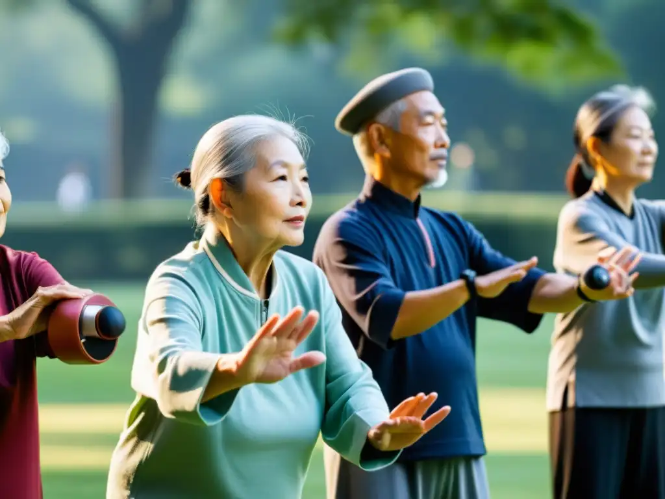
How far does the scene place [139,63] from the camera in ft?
166

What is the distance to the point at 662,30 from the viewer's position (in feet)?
188

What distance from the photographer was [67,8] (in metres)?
71.2

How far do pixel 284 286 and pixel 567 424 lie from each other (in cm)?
357

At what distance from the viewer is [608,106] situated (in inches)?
387

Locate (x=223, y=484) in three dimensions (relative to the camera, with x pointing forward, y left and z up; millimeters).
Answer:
(5684, 233, -500)

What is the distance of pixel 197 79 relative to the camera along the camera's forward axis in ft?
210

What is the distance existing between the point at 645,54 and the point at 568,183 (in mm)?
47645

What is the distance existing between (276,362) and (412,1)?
135ft

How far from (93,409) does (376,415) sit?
42.5ft

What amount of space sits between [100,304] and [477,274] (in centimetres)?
245

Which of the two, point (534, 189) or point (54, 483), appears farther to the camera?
point (534, 189)

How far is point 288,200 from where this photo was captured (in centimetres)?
596

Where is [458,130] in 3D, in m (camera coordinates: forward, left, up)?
(60.17, -2.85, 2.67)

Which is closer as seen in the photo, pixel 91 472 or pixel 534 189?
pixel 91 472

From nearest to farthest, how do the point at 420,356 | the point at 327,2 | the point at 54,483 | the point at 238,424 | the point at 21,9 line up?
the point at 238,424
the point at 420,356
the point at 54,483
the point at 327,2
the point at 21,9

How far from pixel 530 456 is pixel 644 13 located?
43737 millimetres

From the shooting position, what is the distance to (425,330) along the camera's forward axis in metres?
7.73

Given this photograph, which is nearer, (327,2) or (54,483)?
(54,483)

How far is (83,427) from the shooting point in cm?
1712

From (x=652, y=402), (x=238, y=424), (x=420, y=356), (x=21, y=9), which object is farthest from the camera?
(x=21, y=9)

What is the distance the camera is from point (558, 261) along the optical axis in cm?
954

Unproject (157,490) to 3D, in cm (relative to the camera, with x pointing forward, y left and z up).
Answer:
(578, 38, -52)
